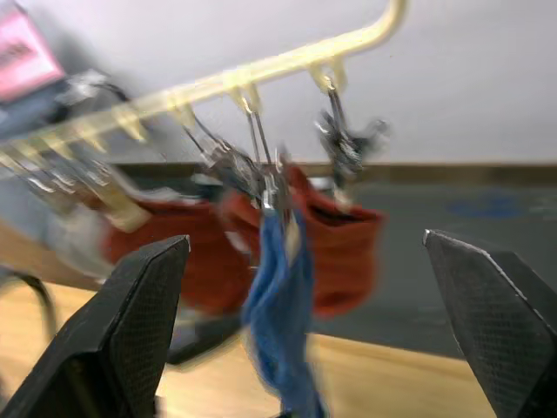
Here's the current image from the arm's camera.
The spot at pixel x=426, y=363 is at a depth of 29.3 centimetres.
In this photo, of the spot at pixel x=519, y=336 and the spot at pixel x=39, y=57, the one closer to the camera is the spot at pixel x=519, y=336.
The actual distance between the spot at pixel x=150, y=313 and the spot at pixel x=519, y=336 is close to 7.6 centimetres.
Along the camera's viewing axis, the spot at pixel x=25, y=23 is 95.6 centimetres out.
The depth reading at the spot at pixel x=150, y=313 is 7.5 centimetres.
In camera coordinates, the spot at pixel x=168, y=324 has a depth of 8.6 centimetres.
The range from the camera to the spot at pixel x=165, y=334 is 8.4 centimetres.
